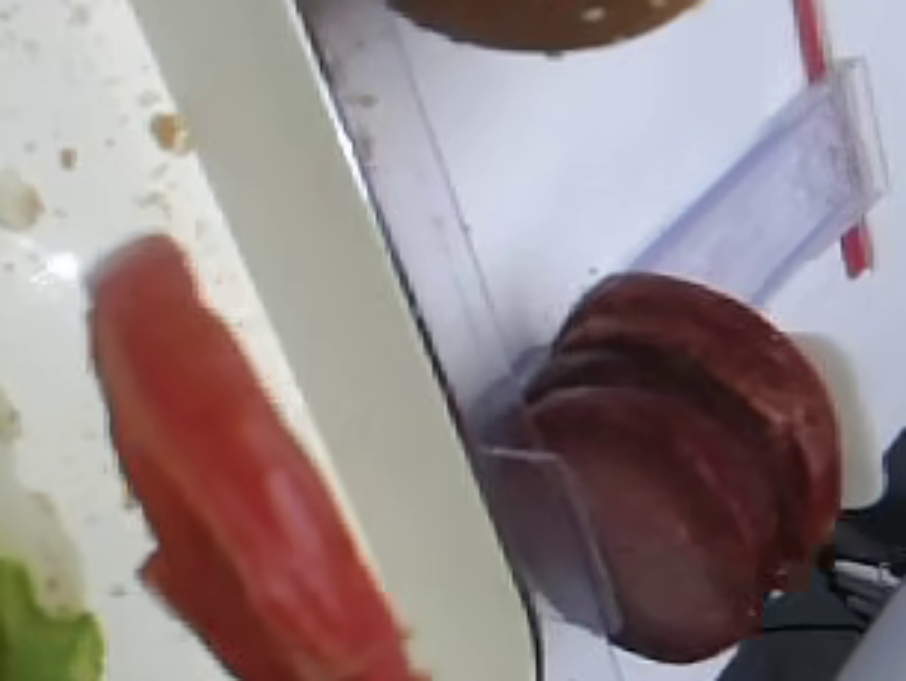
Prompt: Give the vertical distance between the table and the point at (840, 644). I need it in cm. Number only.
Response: 0.0

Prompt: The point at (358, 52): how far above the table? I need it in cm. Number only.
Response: 0.0

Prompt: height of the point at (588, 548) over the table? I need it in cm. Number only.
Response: 3.1

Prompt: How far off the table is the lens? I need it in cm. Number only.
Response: 18.1

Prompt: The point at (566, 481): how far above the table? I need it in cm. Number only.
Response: 3.2

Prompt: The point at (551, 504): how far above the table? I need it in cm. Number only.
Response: 2.6

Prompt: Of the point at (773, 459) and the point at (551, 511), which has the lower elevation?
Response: point at (551, 511)

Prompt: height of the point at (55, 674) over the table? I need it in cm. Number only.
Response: 2.7

